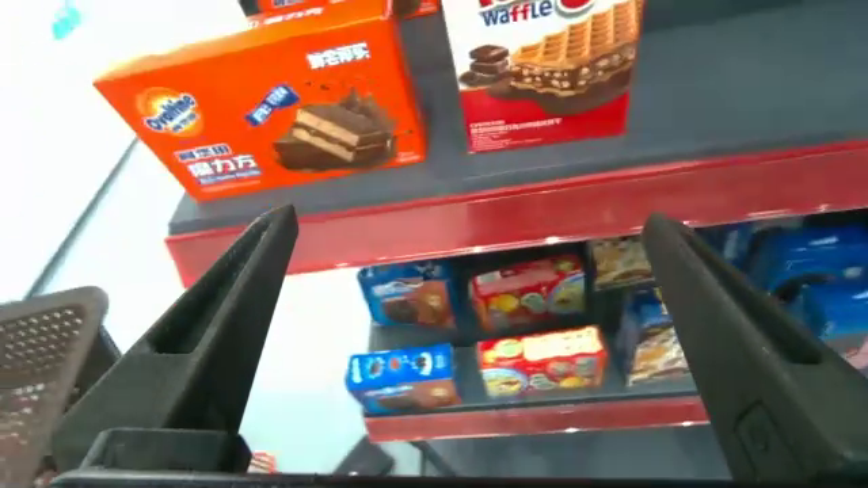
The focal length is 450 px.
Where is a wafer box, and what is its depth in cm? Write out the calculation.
Location: (544, 52)
Edges: (456, 75), (631, 75)
Apparent size = 631 - 456 = 175 px
Actual size ≈ 9.6 cm
Distance from the camera = focal length × actual size / apparent size = 450 × 9.6 / 175 = 24.7 cm
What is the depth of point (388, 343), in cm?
69.8
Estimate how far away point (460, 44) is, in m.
0.229
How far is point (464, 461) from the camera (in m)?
1.018
